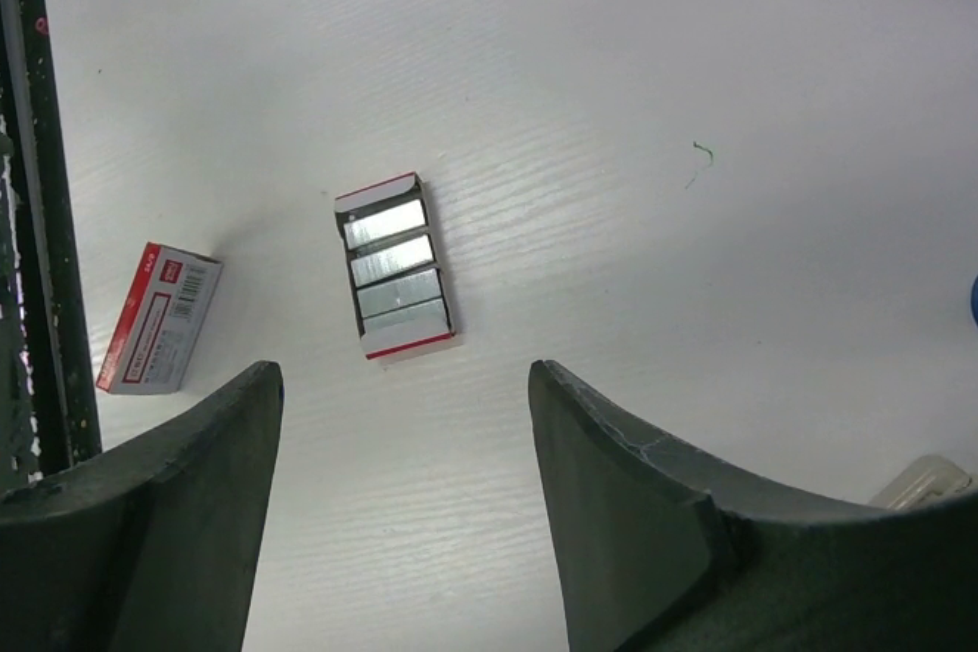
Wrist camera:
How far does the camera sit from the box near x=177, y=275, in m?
In camera coordinates, the box near x=177, y=275 has a depth of 0.285 metres.
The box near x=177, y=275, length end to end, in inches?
The real-world length of the box near x=177, y=275 comes to approximately 2.6 inches.
